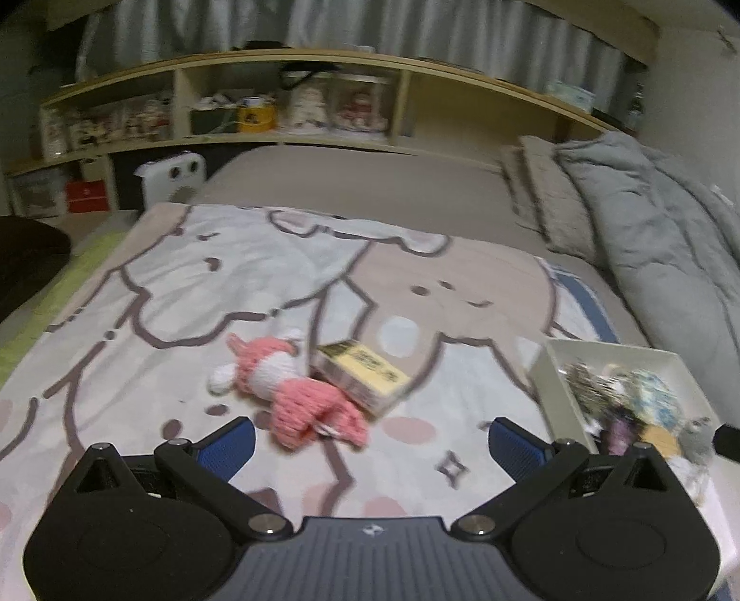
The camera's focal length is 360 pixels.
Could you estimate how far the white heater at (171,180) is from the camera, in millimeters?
Along the camera's viewing axis, the white heater at (171,180) is 865mm out.
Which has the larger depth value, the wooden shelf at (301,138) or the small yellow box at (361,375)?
Of the wooden shelf at (301,138) and the small yellow box at (361,375), the one farther from the camera is the wooden shelf.
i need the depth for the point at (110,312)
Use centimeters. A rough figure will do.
The z-distance from the camera to the point at (110,312) is 32cm.
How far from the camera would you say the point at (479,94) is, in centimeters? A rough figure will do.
The estimated depth of the point at (479,94) from the camera is 108cm.
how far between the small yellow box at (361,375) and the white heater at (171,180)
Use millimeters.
The direct distance between the small yellow box at (361,375) and the white heater at (171,180) works out to 910mm.
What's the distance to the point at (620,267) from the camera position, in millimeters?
The point at (620,267) is at a depth of 580mm.
